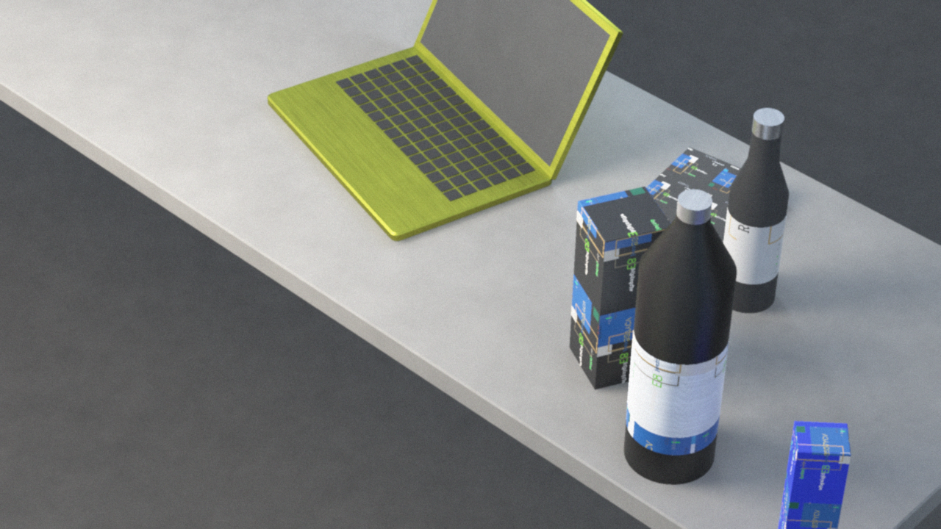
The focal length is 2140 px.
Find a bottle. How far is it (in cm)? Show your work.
Position in the image: (758, 216)
Edges: (728, 207), (786, 214)
Size in pixels = sqrt((786 - 728)**2 + (214 - 207)**2) = 58 px
Physical size ~ 5.8 cm
Distance = focal length * physical size / size in pixels = 2140 * 5.8 / 58 = 214.0 cm
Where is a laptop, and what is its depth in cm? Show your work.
Position in the image: (456, 109)
Edges: (338, 180), (611, 23)
Size in pixels = sqrt((611 - 338)**2 + (180 - 23)**2) = 315 px
Physical size ~ 34.9 cm
Distance = focal length * physical size / size in pixels = 2140 * 34.9 / 315 = 237.1 cm
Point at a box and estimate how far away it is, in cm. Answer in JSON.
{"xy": [609, 280], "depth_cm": 205.1}
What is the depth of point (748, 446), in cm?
208.2
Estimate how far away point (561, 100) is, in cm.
237.7
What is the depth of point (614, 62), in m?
3.744
